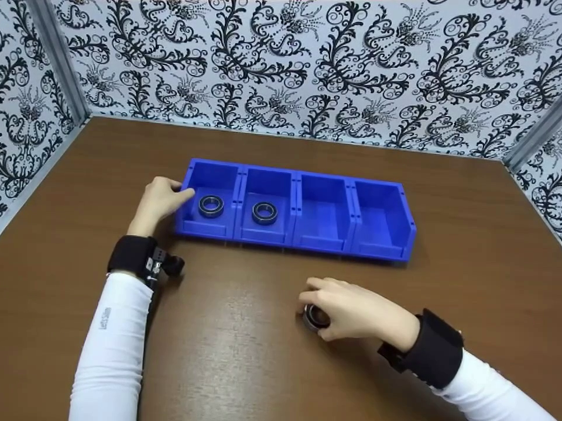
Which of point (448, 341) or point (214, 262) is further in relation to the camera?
point (214, 262)

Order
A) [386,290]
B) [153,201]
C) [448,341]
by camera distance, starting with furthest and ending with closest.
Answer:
[386,290], [153,201], [448,341]

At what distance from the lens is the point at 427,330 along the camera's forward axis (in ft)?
1.23

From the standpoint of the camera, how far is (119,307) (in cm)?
37.7

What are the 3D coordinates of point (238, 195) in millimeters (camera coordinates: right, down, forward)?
(-80, -27, 558)

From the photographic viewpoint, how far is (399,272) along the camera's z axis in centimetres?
57.8

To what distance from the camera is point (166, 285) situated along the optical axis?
1.621 ft

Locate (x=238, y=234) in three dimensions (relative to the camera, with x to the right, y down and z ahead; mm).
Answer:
(-78, 44, 550)

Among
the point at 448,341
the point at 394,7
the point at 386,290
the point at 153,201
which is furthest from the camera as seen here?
the point at 394,7

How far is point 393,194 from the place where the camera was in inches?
25.82

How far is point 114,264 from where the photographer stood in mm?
417

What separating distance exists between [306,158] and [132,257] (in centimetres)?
54.9

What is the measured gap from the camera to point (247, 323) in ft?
1.56

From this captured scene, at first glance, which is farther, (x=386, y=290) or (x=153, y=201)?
(x=386, y=290)

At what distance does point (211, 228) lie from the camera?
1.793 ft

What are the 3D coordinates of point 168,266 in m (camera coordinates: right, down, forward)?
(-0.180, 0.089, 0.474)

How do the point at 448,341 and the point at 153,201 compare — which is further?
the point at 153,201

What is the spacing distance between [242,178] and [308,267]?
8.18 inches

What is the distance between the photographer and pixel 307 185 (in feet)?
2.07

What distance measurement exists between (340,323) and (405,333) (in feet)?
0.25

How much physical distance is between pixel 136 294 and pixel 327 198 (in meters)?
0.41

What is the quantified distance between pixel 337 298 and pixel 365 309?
1.42 inches

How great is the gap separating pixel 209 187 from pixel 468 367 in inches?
19.33
